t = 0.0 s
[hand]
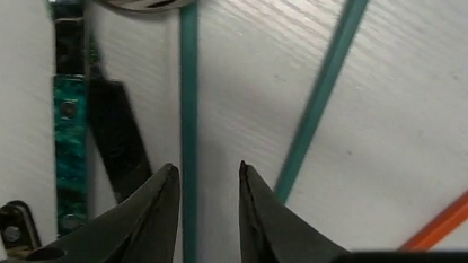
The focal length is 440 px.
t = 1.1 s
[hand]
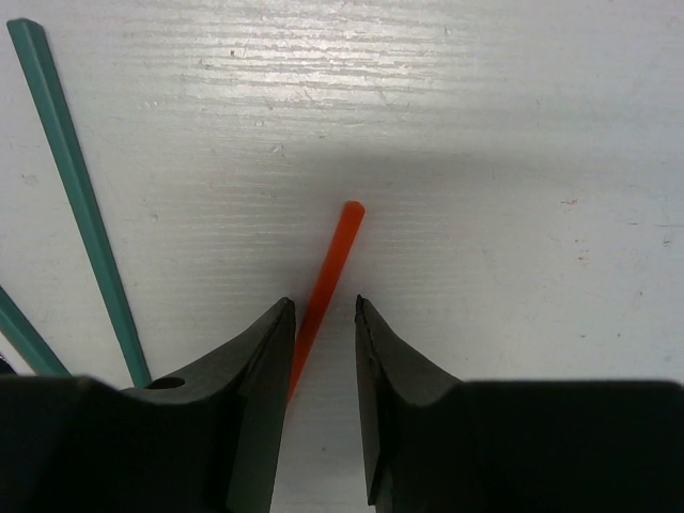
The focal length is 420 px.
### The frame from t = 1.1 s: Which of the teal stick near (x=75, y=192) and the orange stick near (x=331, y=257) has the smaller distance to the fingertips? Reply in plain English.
closer: the orange stick

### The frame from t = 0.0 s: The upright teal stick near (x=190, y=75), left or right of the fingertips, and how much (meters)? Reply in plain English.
Looks like 0.009 m to the left.

